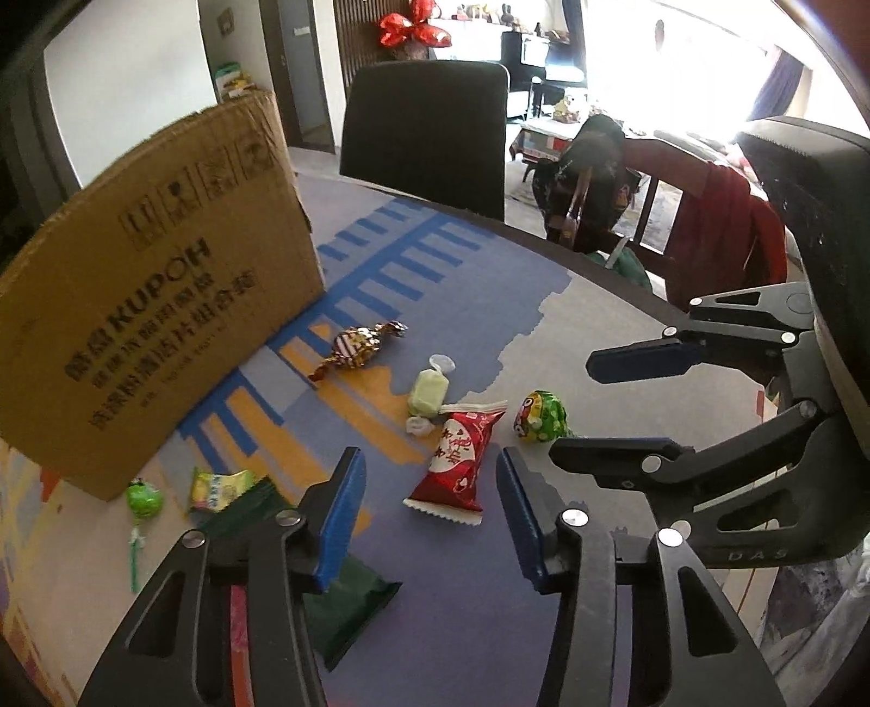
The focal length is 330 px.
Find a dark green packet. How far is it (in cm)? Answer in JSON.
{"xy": [348, 599], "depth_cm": 11.2}
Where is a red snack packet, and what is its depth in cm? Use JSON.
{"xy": [455, 463], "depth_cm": 14.3}
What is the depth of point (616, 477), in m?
0.10
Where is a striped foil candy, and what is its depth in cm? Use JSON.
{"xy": [356, 347], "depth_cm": 18.5}
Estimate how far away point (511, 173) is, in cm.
185.0
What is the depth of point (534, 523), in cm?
7.5
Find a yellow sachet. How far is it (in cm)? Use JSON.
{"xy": [218, 487], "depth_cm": 14.1}
